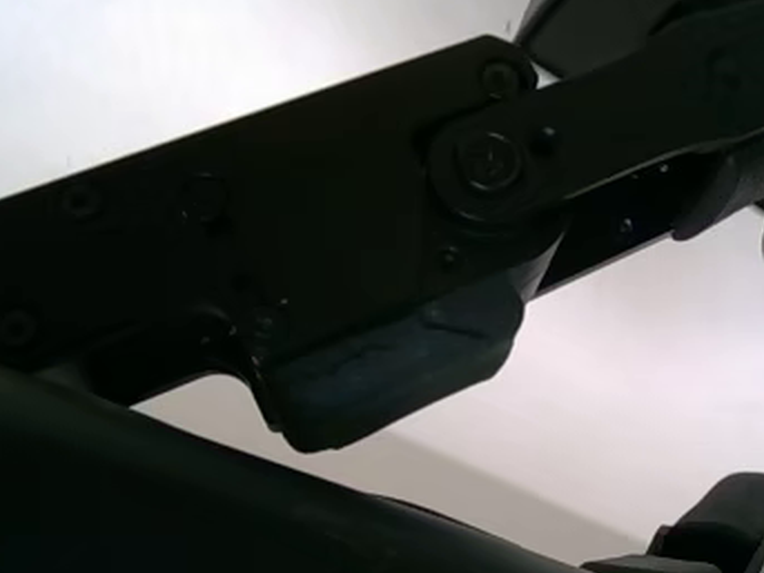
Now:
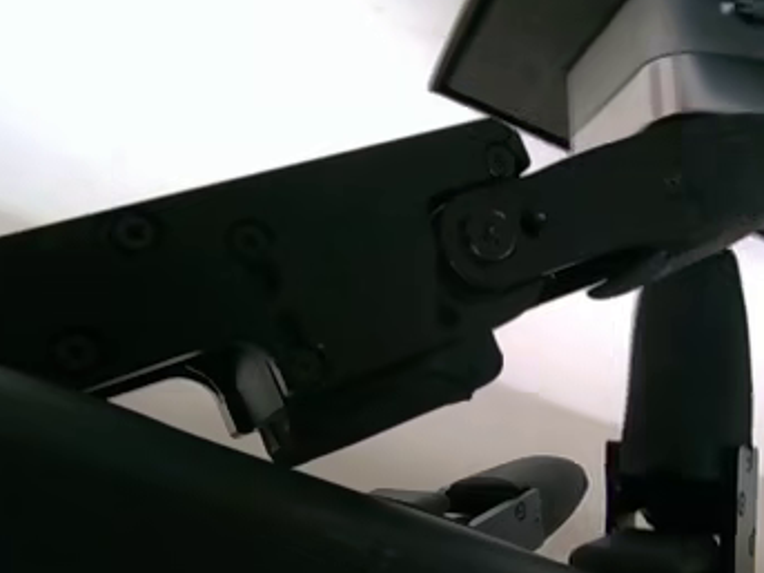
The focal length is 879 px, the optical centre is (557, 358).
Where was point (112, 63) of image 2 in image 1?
[137, 50]
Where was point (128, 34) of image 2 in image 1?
[169, 17]
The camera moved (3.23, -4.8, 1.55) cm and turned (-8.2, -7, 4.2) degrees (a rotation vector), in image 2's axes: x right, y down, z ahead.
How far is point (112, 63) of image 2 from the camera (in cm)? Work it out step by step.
Same point in image 1: (137, 50)
Lens distortion: small
With the camera's turn undone = (137, 50) rotated by (8.2, 7, -4.2) degrees = (216, -50)
Shift in y = -50 - 63 = -113 px
Pixels from centre = -50 - 358 = -408 px
Depth = (focal length * move down - pixels from centre * move ahead) / shift = (879 * (-4.8) - (-408) * 1.55) / (-113) = (-4219.2 - (-632.4)) / (-113) = -3586.8 / (-113) = 31.7 cm
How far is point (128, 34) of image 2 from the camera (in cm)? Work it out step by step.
Same point in image 1: (169, 17)
Lens distortion: small
With the camera's turn undone = (169, 17) rotated by (8.2, 7, -4.2) degrees = (242, -89)
Shift in y = -89 - 34 = -123 px
Pixels from centre = -89 - 358 = -447 px
Depth = (focal length * move down - pixels from centre * move ahead) / shift = (879 * (-4.8) - (-447) * 1.55) / (-123) = (-4219.2 - (-692.85)) / (-123) = -3526.35 / (-123) = 28.7 cm
